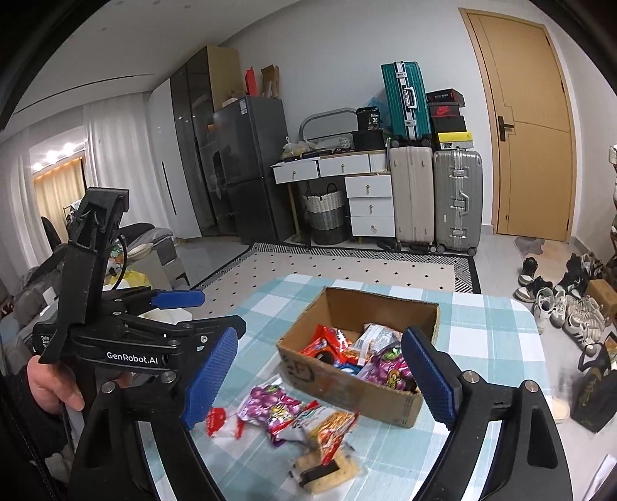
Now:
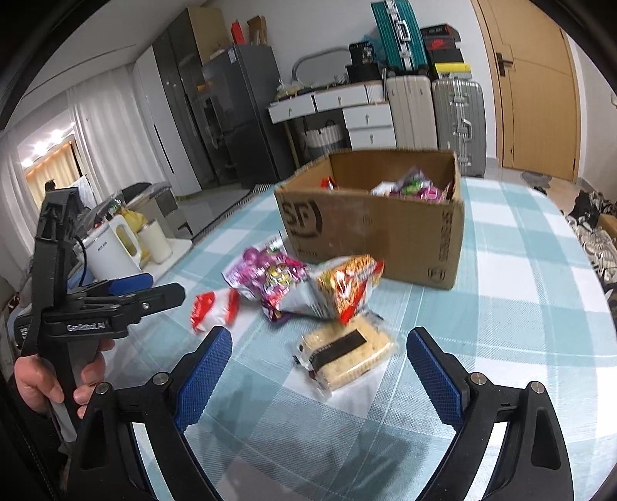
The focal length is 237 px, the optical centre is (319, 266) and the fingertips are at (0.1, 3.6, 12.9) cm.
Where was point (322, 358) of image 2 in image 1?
[308, 477]
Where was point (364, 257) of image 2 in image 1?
[344, 415]
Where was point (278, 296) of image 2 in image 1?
[278, 429]
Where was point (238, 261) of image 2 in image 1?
[246, 399]
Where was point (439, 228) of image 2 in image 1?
[402, 404]
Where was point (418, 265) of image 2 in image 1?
[386, 415]
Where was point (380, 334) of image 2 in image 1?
[350, 464]
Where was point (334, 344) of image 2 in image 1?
[317, 468]
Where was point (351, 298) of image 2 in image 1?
[332, 446]
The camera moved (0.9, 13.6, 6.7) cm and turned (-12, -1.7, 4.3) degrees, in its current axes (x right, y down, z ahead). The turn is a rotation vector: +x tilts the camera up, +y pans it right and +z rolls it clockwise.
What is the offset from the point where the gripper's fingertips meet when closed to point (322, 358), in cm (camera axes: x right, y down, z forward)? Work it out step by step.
Same point in image 1: (308, 477)
Lens distortion: too large to triangulate
Depth: about 19.9 cm
Right of the camera: about 0.2 cm
Down from the camera: about 8.2 cm
Offset = (right, down, depth) - fingertips = (0.2, 8.2, 19.9) - (0.1, 3.6, 12.9) = (0.1, 4.6, 7.0) cm
Between the fingers? no
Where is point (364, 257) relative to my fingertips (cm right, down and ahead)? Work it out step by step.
Same point in image 1: (344, 415)
Lens distortion: too large to triangulate
Depth: about 22.2 cm
Right of the camera = (x - centre x) * depth / focal length = (364 - 319) * 22.2 / 237 = 4.2 cm
Down from the camera = (y - centre y) * depth / focal length = (257 - 266) * 22.2 / 237 = -0.8 cm
Offset = (right, down, depth) - fingertips = (4.2, -0.8, 22.2) - (0.1, 3.6, 12.9) = (4.1, -4.4, 9.3) cm
Between the fingers? no
